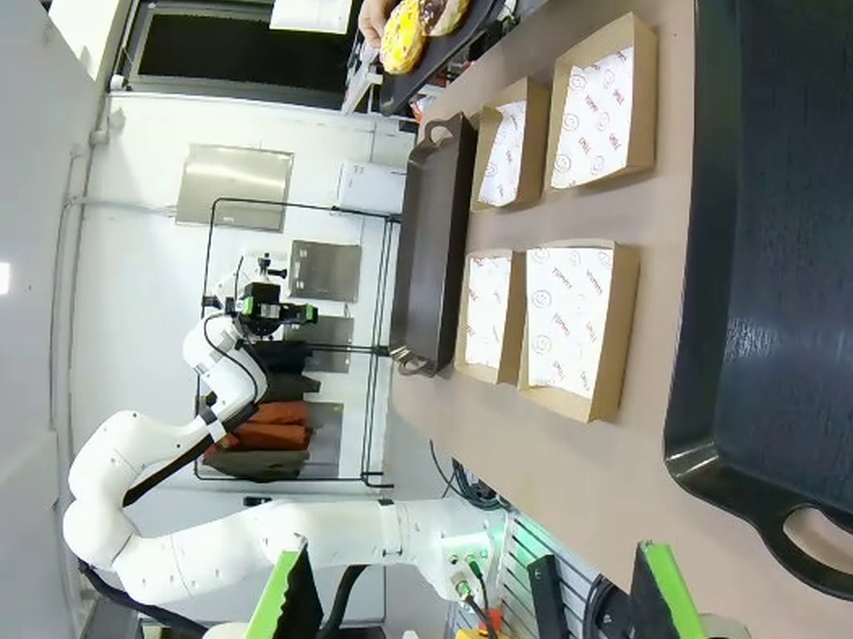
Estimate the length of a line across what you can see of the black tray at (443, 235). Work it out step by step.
Actual size: about 41.2 cm
Opposite edges: (419, 372), (444, 122)
Size in pixels = sqrt((444 - 419)^2 + (372 - 122)^2) = 251 px
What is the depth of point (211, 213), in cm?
391.4
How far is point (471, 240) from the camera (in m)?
0.783
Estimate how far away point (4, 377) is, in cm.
256.6
